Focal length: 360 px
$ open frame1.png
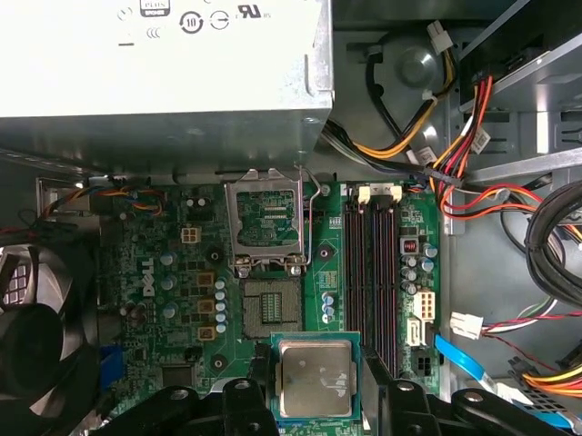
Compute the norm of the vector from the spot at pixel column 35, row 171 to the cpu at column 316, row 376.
The distance is about 18.2 centimeters.
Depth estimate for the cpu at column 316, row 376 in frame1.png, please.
Its depth is about 14.7 centimeters.
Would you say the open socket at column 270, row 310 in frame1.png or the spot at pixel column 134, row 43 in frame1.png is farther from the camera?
It's the open socket at column 270, row 310 in frame1.png.
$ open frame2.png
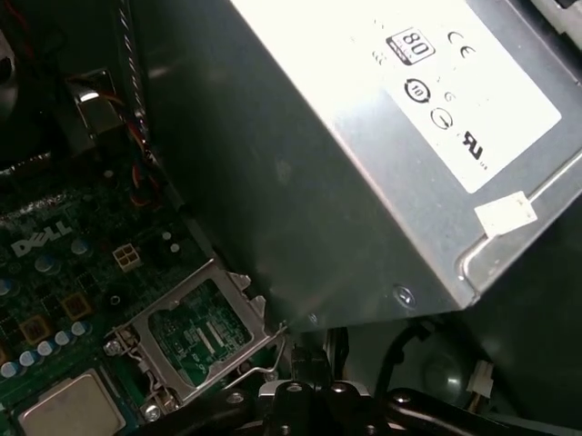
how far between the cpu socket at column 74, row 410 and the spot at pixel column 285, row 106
It comes to 15.6 centimeters.
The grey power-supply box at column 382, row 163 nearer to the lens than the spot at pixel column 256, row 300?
Yes
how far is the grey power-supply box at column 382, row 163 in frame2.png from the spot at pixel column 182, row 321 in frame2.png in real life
Approximately 14.4 centimeters.
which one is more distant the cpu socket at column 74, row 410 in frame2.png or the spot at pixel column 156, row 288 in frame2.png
I think the spot at pixel column 156, row 288 in frame2.png.
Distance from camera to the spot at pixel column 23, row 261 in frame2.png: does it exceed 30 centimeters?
No
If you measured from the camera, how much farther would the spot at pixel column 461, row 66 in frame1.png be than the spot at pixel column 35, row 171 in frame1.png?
The spot at pixel column 461, row 66 in frame1.png sits 4.9 centimeters further back.
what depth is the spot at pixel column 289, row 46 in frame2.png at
That's 7.4 centimeters.
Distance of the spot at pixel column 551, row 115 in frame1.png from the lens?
The camera is 25.2 centimeters from the spot at pixel column 551, row 115 in frame1.png.
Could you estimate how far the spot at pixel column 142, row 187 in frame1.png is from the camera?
Estimated at 23.8 centimeters.
